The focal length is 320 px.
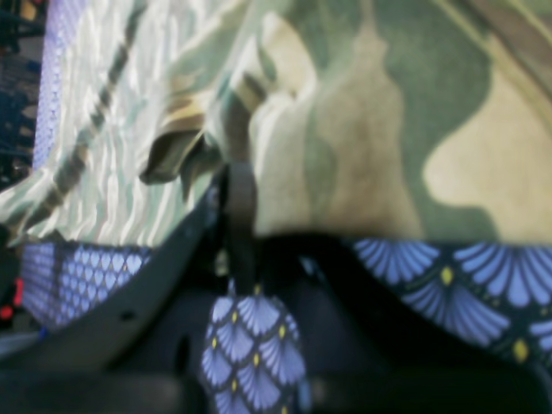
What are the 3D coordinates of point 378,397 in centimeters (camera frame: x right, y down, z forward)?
(1.3, 2.4, 4.0)

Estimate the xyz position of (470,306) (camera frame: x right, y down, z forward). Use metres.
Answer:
(0.067, 0.035, 0.114)

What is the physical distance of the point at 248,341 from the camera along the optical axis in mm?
179

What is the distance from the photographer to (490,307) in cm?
11.0

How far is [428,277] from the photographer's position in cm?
12.4

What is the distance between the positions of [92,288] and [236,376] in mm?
261

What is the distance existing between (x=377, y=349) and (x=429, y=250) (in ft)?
0.272

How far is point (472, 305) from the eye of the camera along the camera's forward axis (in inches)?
4.48

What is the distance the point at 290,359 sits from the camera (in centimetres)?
15.8

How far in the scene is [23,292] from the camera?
0.621 meters

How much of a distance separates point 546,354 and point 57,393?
0.127m

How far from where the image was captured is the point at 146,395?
38 mm

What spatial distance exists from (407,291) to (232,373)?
0.385 ft

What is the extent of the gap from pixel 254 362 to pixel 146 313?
13.5 cm

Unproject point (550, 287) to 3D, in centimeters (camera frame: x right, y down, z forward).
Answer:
(8.3, 2.4, 10.1)

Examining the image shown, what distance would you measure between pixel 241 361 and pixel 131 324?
0.144 m

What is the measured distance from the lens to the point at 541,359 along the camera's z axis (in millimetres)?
100

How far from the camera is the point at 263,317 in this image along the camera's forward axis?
6.81 inches
